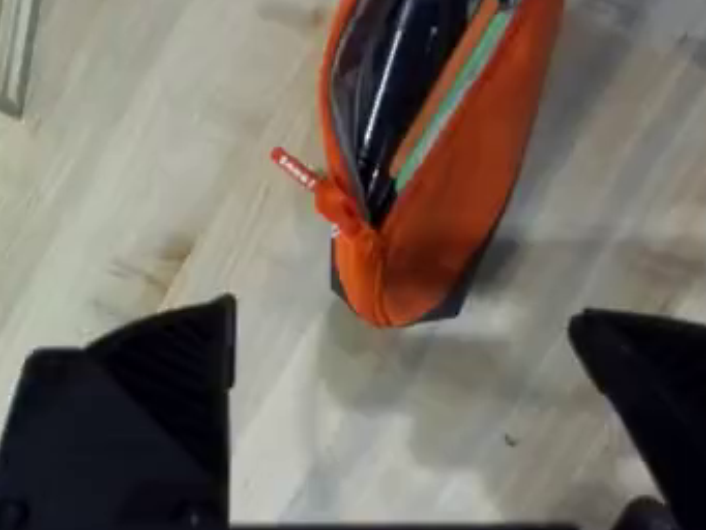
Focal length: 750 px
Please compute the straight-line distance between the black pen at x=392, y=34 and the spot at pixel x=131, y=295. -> 230 millimetres.
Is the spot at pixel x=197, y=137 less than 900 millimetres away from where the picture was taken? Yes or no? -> Yes.
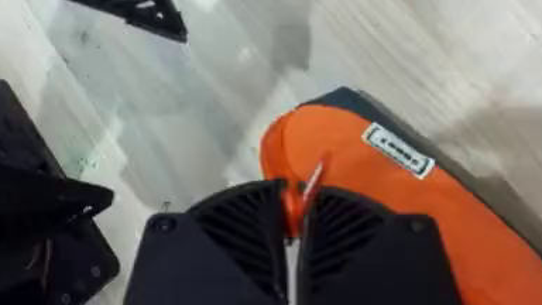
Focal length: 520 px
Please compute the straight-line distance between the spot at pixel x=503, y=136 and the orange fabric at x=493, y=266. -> 93 millimetres.
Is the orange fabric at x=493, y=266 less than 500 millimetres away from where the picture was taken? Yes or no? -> Yes.
